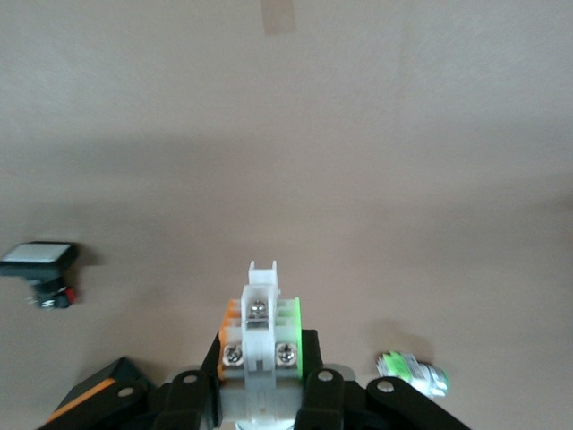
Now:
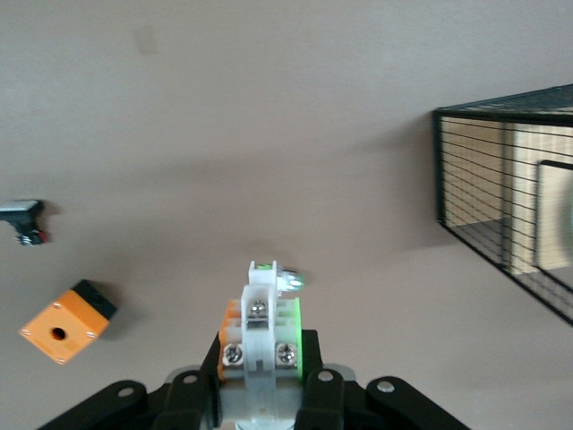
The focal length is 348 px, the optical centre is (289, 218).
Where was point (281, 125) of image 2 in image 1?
[460, 165]
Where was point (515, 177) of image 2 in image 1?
out of view
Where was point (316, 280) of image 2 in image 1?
[455, 379]
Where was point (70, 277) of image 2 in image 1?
[104, 352]
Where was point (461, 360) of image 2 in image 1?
out of view
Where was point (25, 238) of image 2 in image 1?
[47, 302]
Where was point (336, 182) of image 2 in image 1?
[517, 251]
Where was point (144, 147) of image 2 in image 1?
[246, 179]
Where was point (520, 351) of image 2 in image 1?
out of view
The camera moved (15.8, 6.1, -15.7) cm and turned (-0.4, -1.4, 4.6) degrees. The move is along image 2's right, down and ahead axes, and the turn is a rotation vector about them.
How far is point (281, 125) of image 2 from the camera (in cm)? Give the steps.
Match in image 1: (460, 165)
Lens distortion: small
With the camera's turn undone = (460, 165) rotated by (0.4, 1.4, -4.6) degrees = (466, 148)
Disparity in x = 466 - 281 = 185 px
Pixels from centre = 466 - 289 = 177 px
Depth = (focal length * move right - pixels from centre * move ahead) / disparity = (348 * 15.8 - 177 * (-15.7)) / 185 = (5498.4 - (-2778.9)) / 185 = 8277.3 / 185 = 44.7 cm
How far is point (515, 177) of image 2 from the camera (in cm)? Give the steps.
Match in image 1: out of view, so can't triangulate
Depth ~ 31.1 cm
